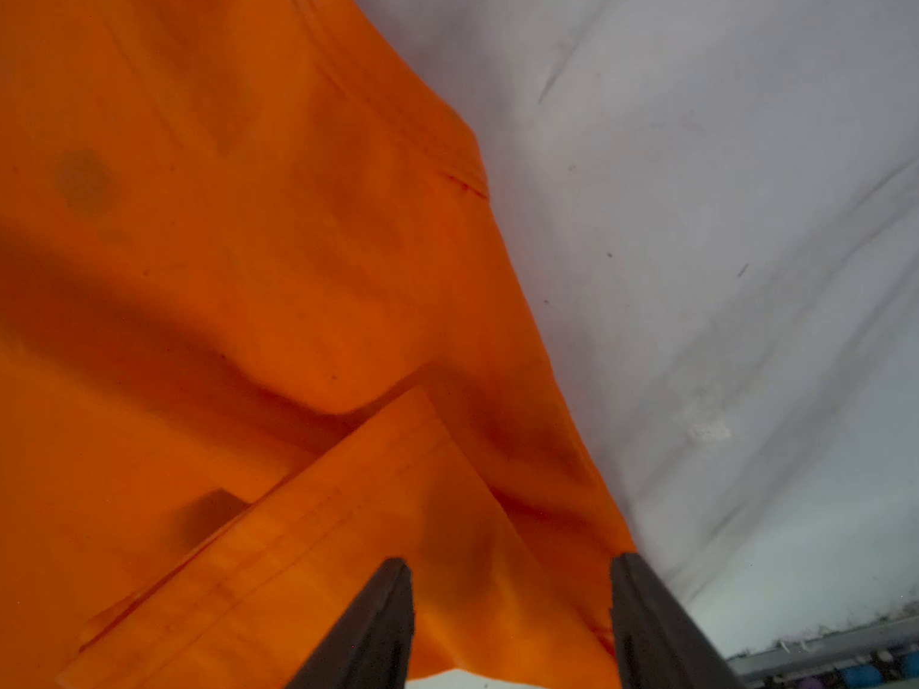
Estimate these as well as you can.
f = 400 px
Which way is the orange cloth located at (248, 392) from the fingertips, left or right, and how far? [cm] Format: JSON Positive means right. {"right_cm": -8.3}
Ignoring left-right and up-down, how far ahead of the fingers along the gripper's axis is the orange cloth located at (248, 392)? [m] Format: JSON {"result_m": 0.046}
